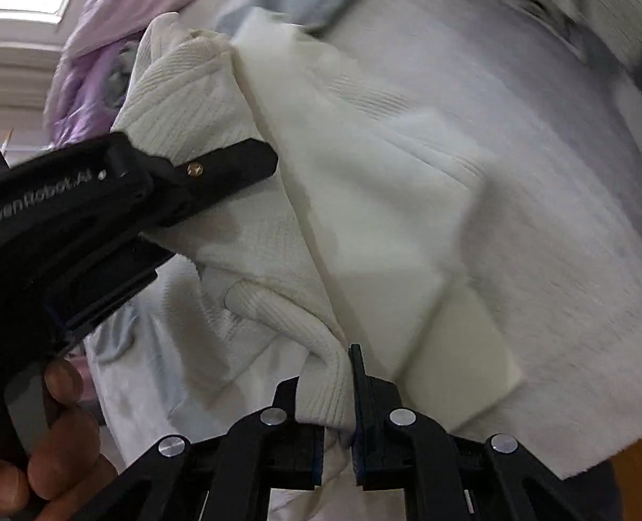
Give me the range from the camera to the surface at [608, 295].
about 0.109 metres
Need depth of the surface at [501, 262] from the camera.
about 0.148 metres
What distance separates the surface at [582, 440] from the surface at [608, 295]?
about 0.083 metres
